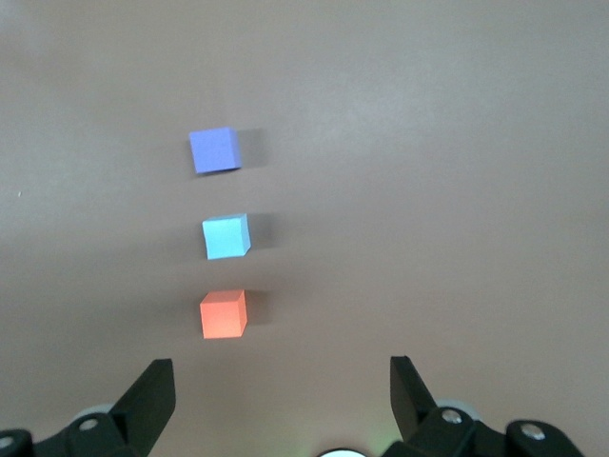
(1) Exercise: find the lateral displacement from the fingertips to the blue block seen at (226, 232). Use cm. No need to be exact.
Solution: left by 11cm
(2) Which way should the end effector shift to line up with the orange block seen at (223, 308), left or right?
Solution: left
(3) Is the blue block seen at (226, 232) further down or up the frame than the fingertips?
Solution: up
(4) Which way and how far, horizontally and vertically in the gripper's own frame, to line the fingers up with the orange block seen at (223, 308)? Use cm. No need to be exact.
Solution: left by 12cm, down by 12cm
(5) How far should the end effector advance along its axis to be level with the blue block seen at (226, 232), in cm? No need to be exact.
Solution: 40cm
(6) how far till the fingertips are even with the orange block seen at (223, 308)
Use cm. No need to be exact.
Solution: 42cm
